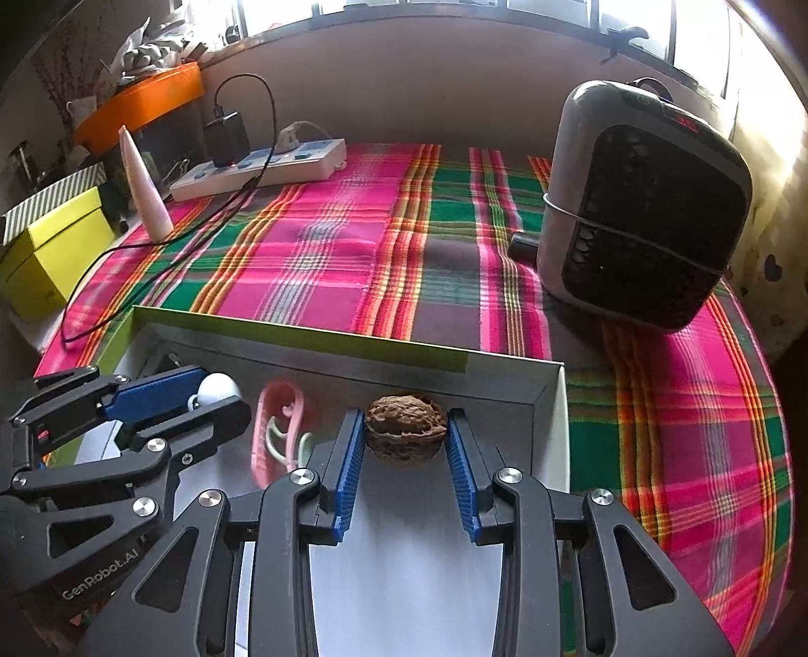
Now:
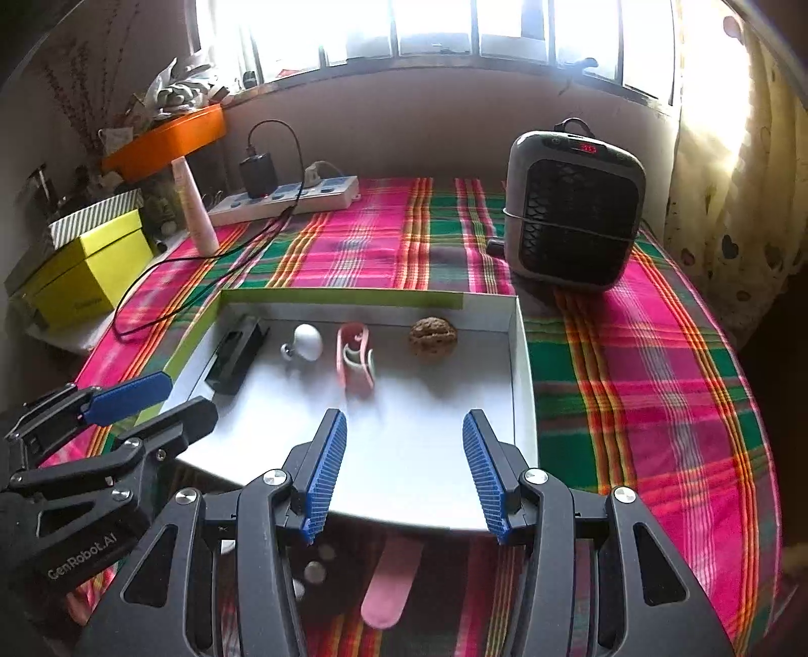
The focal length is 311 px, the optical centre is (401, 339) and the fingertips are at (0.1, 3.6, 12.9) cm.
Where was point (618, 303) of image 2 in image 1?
[680, 352]
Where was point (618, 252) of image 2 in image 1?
[701, 284]
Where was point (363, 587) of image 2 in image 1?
out of view
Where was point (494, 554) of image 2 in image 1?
out of view
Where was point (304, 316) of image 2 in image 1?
[231, 350]
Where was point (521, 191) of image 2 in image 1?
[579, 172]
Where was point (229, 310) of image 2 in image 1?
[145, 332]
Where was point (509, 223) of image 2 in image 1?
[552, 218]
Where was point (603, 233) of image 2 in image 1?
[686, 255]
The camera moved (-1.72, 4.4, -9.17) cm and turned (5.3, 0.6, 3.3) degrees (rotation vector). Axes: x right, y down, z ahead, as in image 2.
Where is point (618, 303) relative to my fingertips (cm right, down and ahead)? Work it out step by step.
Match in image 1: (680, 352)
Lens distortion: too large to triangulate
Depth ≈ 23.9 cm
Right of the camera ≈ 20.4 cm
Down from the camera ≈ -3.3 cm
Offset = (right, down, depth) - fingertips = (20.4, -3.3, 23.9) - (0.1, 3.6, 12.9) = (20.3, -6.9, 11.0) cm
Between the fingers? no
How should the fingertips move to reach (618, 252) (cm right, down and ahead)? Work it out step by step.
Match in image 1: (701, 284)
Lens distortion: too large to triangulate
Depth ≈ 20.2 cm
Right of the camera ≈ 17.8 cm
Down from the camera ≈ -7.1 cm
Offset = (right, down, depth) - fingertips = (17.8, -7.1, 20.2) - (0.1, 3.6, 12.9) = (17.7, -10.7, 7.3) cm
Between the fingers? no
